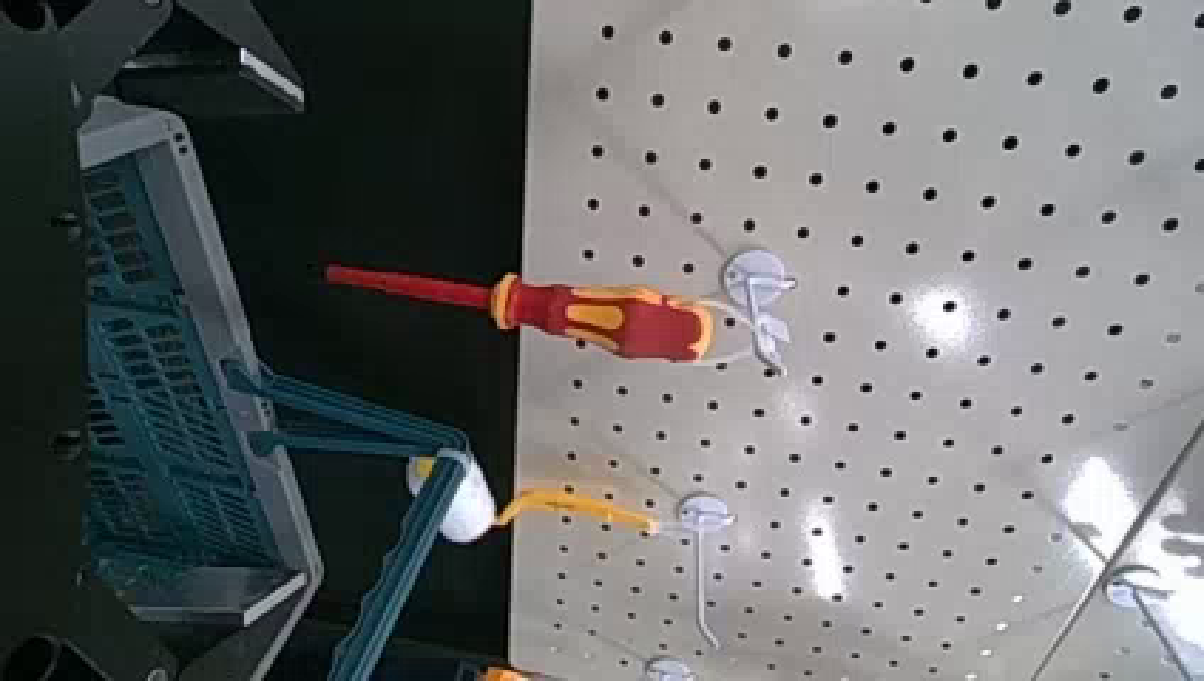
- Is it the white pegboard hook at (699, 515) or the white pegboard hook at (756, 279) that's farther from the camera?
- My answer is the white pegboard hook at (699, 515).
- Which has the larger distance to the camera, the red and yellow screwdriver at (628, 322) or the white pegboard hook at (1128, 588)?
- The white pegboard hook is deeper.
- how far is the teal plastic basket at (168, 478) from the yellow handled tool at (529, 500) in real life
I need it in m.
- About 0.207 metres.
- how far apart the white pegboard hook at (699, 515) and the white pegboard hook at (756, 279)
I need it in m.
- Roughly 0.173 metres.
